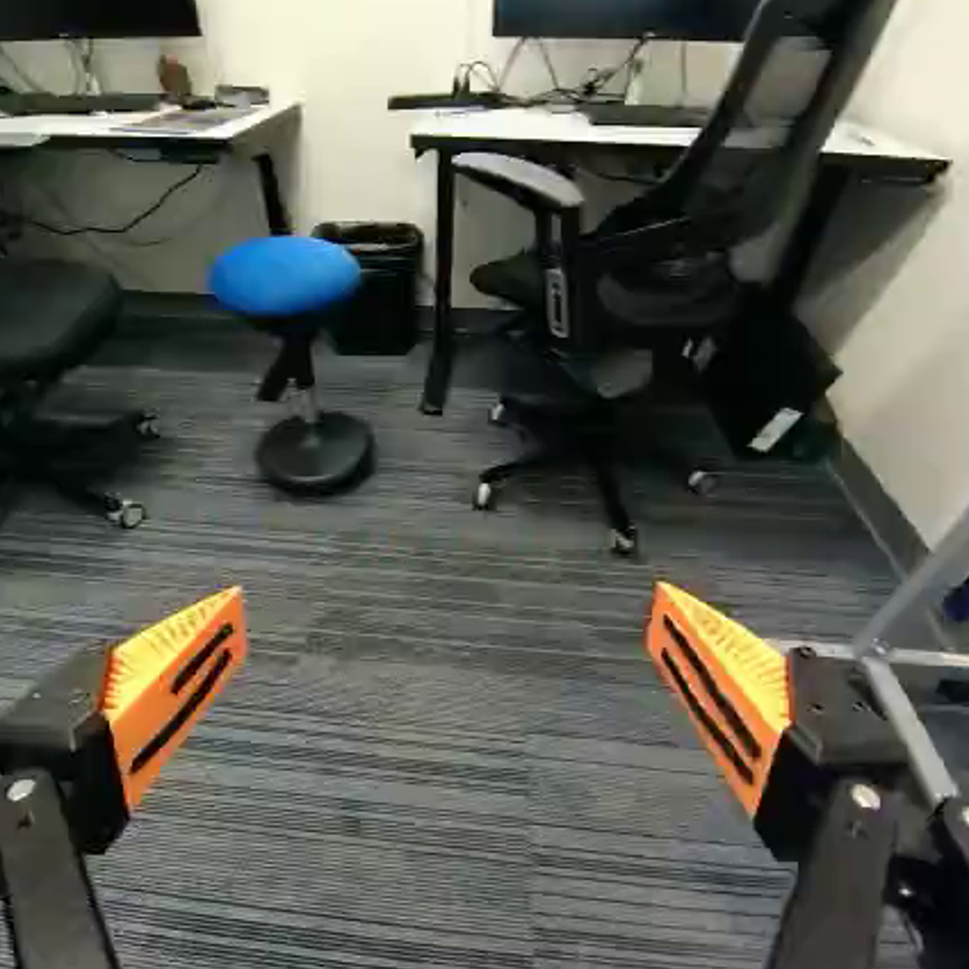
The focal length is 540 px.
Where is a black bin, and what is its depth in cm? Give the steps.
Pixel: (377, 320)
Endpoints: (368, 224), (368, 354)
Apparent size = 354 - 224 = 130 px
True size ≈ 44.6 cm
Depth = focal length * true size / apparent size = 540 * 44.6 / 130 = 185.3 cm
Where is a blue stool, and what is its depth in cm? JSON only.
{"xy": [281, 283], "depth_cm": 106.8}
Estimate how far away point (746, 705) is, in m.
0.123
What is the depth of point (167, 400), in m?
1.775
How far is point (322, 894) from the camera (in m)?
0.792
